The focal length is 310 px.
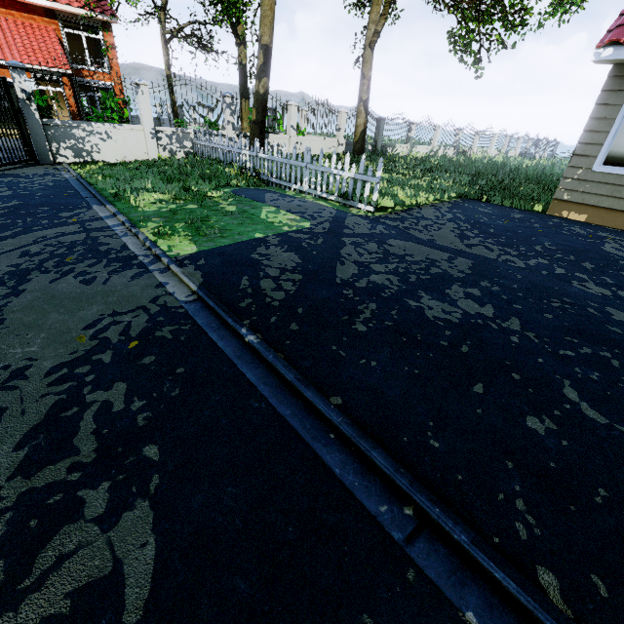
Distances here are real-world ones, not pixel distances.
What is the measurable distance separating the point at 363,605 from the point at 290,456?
0.75 meters

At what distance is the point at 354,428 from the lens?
6.61ft

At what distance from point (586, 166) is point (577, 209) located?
96cm

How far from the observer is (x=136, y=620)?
1.20 meters

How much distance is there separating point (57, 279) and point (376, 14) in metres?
16.2

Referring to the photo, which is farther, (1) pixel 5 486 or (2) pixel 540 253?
(2) pixel 540 253

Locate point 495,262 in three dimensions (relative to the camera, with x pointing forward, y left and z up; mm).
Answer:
(4738, -2791, 748)

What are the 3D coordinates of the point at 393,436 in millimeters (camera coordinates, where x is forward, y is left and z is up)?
(2025, -529, -807)

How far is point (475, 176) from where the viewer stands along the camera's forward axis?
1137 centimetres

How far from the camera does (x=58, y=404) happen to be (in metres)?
2.04

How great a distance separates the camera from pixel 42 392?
6.91 feet

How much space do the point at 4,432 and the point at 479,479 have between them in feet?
9.14

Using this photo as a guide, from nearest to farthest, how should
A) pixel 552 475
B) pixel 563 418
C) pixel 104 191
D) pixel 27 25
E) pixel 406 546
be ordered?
1. pixel 406 546
2. pixel 552 475
3. pixel 563 418
4. pixel 104 191
5. pixel 27 25

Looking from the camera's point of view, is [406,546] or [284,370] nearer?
[406,546]

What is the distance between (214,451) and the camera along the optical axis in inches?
72.4

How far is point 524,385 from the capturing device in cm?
244

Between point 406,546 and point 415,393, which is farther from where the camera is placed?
point 415,393

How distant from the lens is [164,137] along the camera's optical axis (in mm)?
11945

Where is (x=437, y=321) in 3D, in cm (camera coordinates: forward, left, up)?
(317, -127, -9)

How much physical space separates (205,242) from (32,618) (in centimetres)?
431

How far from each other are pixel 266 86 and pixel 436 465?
1453cm

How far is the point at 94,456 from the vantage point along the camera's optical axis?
1748mm

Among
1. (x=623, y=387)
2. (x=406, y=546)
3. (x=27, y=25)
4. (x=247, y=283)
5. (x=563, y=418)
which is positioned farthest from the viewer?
(x=27, y=25)
